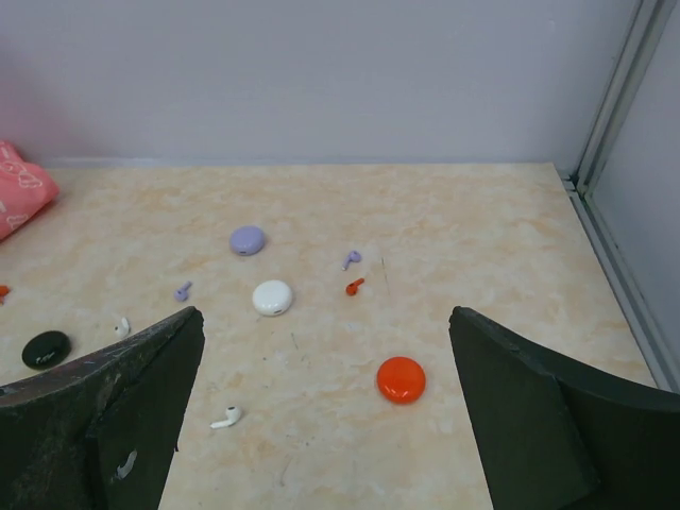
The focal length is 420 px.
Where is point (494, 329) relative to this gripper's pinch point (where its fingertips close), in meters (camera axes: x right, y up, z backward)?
(0.048, 0.000, 0.031)

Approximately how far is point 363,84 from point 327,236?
248 mm

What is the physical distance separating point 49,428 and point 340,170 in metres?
0.680

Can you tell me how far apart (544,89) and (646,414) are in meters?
0.677

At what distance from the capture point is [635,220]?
1.793 ft

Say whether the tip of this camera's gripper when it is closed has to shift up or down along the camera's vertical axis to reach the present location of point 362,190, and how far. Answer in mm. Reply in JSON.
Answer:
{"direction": "up", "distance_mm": 130}

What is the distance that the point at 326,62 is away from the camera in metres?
0.626

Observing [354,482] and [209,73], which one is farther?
[209,73]

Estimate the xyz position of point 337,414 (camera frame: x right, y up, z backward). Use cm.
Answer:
(-0.2, -15.5, -41.2)

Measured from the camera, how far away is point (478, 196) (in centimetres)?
64.2

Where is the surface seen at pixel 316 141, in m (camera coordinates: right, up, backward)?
(-0.042, 0.204, -0.728)

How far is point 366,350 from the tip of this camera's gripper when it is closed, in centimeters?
32.6

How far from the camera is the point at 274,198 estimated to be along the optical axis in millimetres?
680

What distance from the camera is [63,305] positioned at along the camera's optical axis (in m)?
0.545

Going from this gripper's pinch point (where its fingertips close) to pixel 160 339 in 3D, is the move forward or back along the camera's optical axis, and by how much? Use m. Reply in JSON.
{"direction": "back", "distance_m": 0.035}

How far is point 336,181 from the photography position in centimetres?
69.9

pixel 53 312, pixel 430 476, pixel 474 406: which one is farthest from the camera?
pixel 53 312

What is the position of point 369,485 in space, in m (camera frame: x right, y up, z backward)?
(0.026, -0.200, -0.364)

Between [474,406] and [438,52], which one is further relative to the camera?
[438,52]

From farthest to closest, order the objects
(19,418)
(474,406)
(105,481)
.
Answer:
(474,406), (105,481), (19,418)

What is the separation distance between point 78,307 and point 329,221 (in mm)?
359

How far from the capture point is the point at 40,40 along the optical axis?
25.78 inches

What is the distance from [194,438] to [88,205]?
0.494 metres

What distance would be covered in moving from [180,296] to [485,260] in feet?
1.307

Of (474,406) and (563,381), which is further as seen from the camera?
(474,406)

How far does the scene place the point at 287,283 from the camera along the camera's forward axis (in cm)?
54.2

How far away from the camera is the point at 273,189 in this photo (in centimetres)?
69.5
